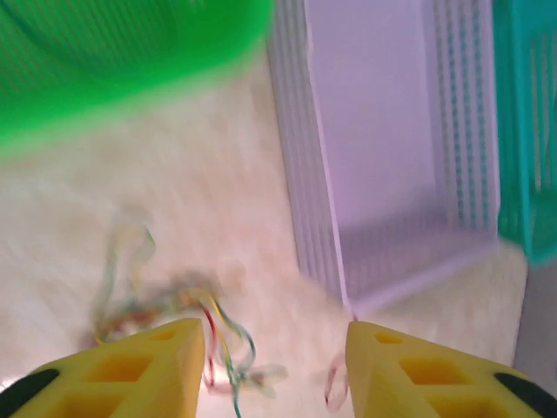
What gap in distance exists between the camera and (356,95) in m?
0.391

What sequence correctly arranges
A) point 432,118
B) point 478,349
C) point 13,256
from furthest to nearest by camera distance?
point 478,349, point 432,118, point 13,256

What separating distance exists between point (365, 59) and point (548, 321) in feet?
2.033

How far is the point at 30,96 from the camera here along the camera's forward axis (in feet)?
0.801

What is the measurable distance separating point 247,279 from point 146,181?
0.443ft

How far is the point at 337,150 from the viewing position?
0.383m

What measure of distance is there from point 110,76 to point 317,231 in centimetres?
21.5

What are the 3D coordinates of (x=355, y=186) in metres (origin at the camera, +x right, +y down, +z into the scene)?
(0.097, -0.029, 0.401)

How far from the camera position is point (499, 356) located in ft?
1.958

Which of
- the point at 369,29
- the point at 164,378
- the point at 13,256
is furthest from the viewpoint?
the point at 369,29

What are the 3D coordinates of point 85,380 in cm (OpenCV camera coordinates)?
(-3.4, 3.1, 6.1)

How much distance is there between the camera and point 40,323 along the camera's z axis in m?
0.258

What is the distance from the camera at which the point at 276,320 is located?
1.190 ft

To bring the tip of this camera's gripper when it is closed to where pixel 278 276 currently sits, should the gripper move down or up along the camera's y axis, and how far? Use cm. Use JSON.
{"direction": "down", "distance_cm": 3.3}

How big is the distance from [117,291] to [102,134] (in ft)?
0.421

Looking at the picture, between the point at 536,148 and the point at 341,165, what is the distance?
0.413 meters

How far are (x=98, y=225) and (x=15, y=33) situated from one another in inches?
5.74

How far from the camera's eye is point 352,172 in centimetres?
39.7

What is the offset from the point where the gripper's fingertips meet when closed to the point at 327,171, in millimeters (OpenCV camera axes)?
(44, -67, 187)

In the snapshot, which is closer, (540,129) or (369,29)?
(369,29)

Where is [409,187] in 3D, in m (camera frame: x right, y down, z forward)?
(0.178, -0.032, 0.445)

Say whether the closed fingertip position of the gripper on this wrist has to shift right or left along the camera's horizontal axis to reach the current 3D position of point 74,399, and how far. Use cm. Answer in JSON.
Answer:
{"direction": "left", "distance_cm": 3.5}

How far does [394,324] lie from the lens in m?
0.455

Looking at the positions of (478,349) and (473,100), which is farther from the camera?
(478,349)

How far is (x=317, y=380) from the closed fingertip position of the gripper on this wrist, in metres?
0.347

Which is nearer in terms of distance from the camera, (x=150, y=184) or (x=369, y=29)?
(x=150, y=184)

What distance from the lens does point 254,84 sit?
13.02 inches
